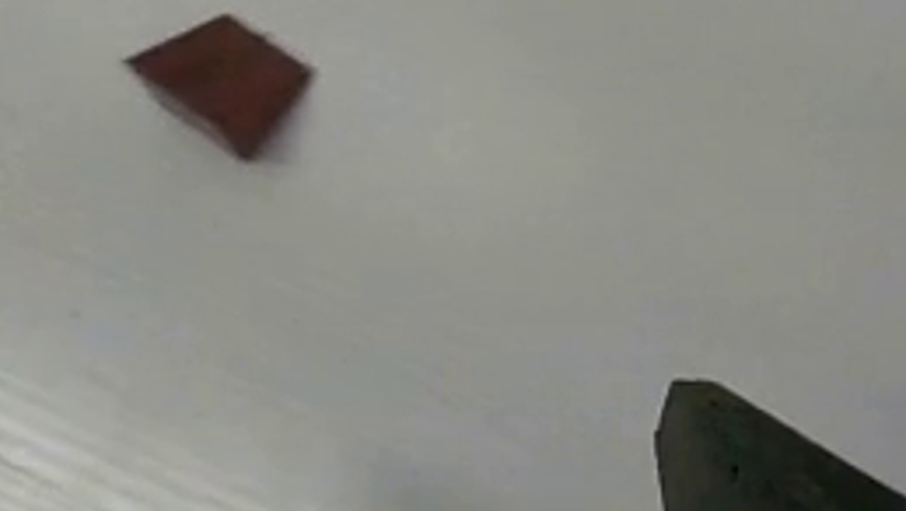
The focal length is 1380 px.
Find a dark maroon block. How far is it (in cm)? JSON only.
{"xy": [229, 82], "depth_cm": 33.0}
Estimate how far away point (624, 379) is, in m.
0.31
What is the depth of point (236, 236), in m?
0.33
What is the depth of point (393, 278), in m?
0.33
